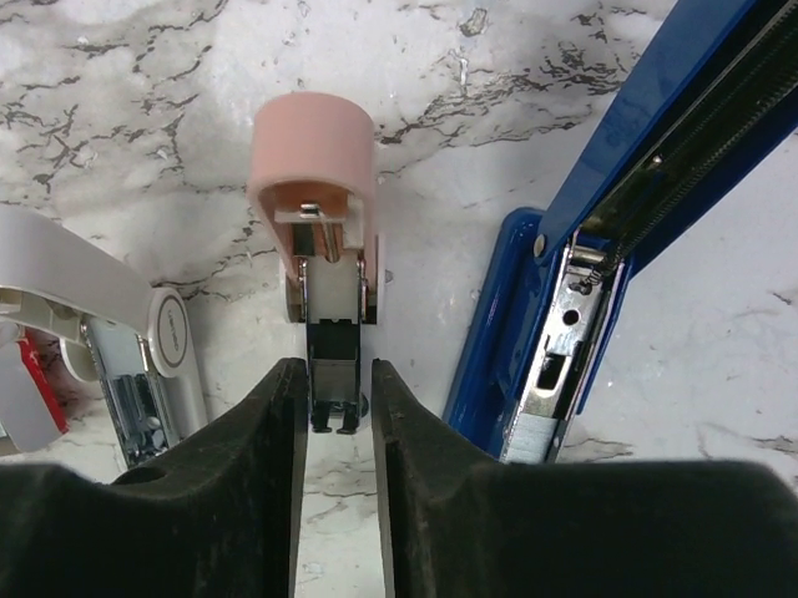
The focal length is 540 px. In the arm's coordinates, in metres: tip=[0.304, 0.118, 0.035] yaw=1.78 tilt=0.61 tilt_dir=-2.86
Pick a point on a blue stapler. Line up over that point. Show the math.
Blue stapler: pixel (748, 59)
Spot straight below the gripper: (338, 369)
Offset right in the image ≈ 0.068 m
Offset up in the image ≈ 0.071 m
Image right, in the arm's axes = (cos(yaw), sin(yaw)) = (cos(1.78), sin(1.78)) = (-0.208, 0.978)
Image up, in the arm's axes = (-sin(yaw), cos(yaw)) = (-0.978, -0.208)
Move = offset right × image right + offset up × image up = 0.068 × (-0.208, 0.978) + 0.071 × (-0.978, -0.208) = (-0.084, 0.052) m
Target = tip + move = (0.304, 0.118) + (-0.084, 0.052) = (0.220, 0.170) m
Distance to move = √((-0.084)² + 0.052²) = 0.099 m
Lined up to begin with (within 0.02 m)? 0.099 ≥ 0.02, so no
